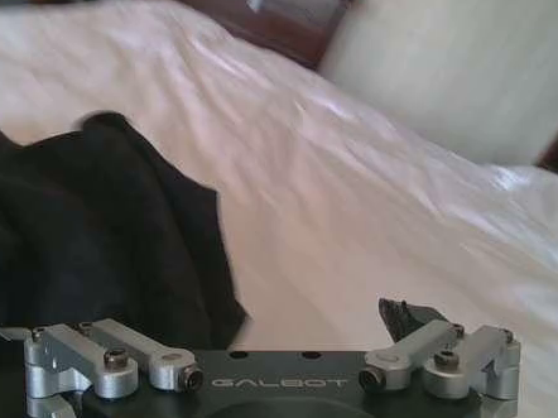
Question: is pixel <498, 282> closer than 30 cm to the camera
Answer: No

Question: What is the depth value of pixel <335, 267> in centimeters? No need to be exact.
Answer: About 49 cm

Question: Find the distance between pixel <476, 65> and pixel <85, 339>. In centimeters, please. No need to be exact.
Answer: About 340 cm

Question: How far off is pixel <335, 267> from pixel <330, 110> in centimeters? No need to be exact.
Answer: About 72 cm

